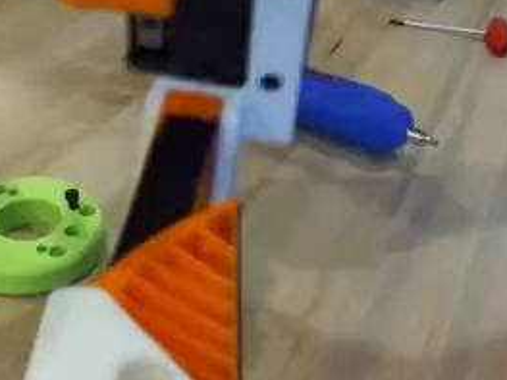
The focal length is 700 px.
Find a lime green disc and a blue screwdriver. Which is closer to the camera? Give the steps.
Lime green disc: pixel (26, 234), depth ≈ 42.4 cm
Blue screwdriver: pixel (349, 114), depth ≈ 51.5 cm
Comparison: 42.4 < 51.5
Closer: lime green disc
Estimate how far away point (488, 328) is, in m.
0.399
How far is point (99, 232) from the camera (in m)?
0.407
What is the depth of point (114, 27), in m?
0.676
